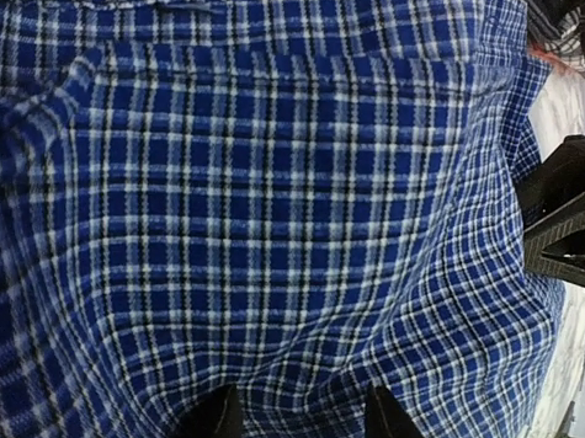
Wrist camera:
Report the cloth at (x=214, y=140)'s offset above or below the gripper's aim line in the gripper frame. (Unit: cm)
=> up: 6.3 cm
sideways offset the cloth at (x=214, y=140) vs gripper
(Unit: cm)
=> left: 1.7 cm
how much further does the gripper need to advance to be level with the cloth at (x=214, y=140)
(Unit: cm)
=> about 1.5 cm
